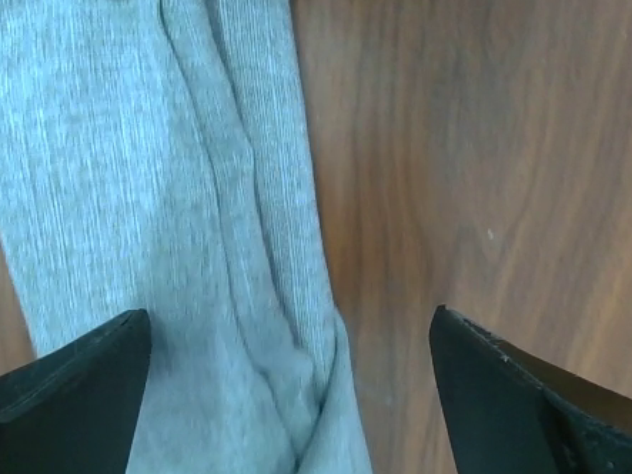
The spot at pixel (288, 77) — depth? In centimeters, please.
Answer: 15.5 cm
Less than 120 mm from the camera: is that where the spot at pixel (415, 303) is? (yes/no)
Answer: no
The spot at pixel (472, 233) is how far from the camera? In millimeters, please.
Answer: 184 mm
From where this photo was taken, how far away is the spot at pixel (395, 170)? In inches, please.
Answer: 6.9 in
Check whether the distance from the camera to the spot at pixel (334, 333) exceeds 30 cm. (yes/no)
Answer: no
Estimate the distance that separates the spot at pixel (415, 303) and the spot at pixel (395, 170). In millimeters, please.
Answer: 45 mm
